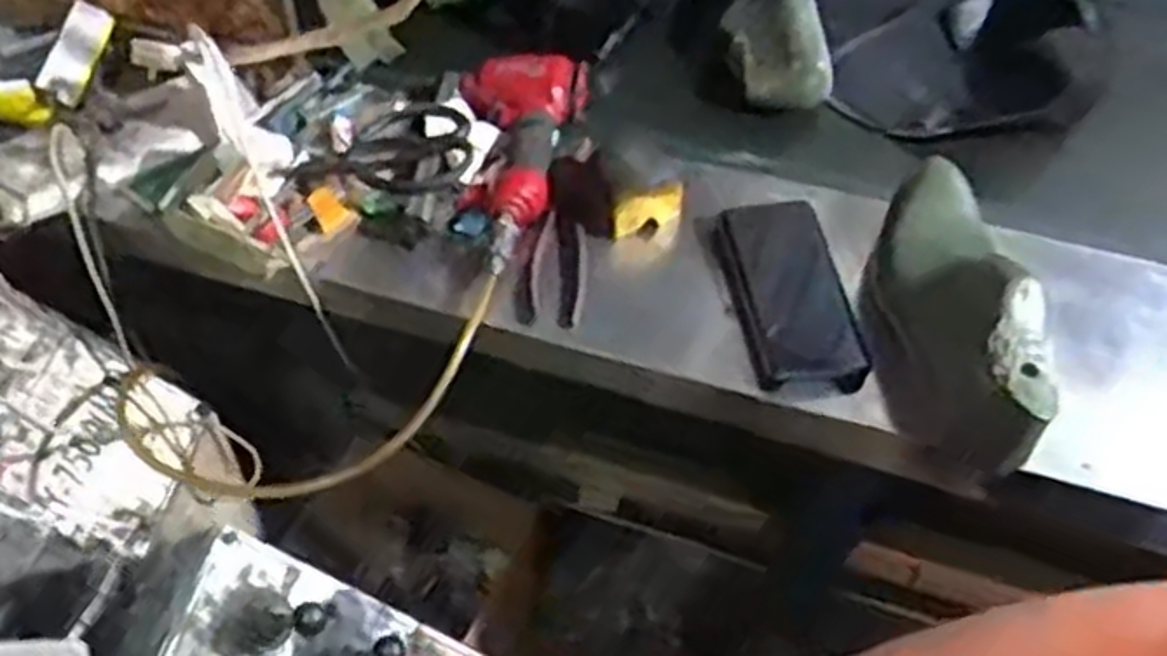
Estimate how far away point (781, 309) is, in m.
0.834
